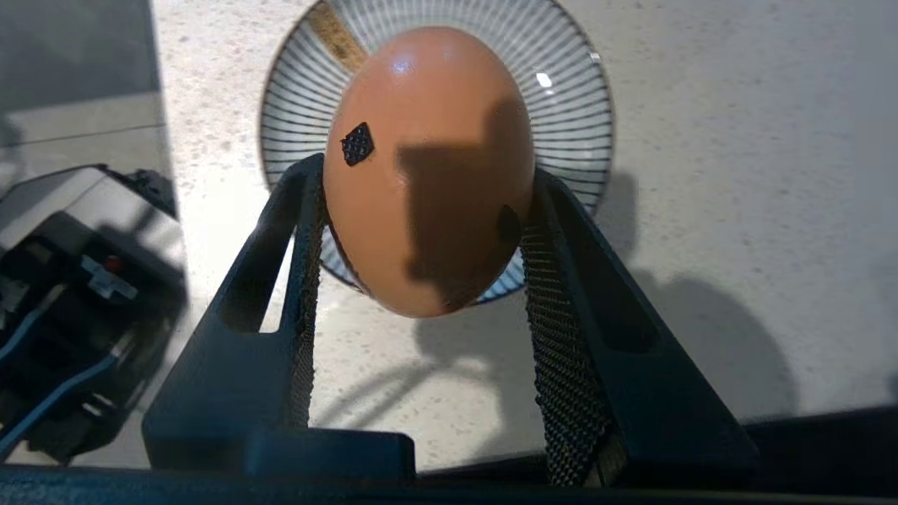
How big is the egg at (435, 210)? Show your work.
True size ≈ 5.7 cm
Edges: (407, 32), (451, 312)
Apparent size = √((451 − 407)² + (312 − 32)²) = 283 px
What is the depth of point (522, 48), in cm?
28.8
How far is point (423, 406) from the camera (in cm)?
30.3
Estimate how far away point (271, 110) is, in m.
0.290
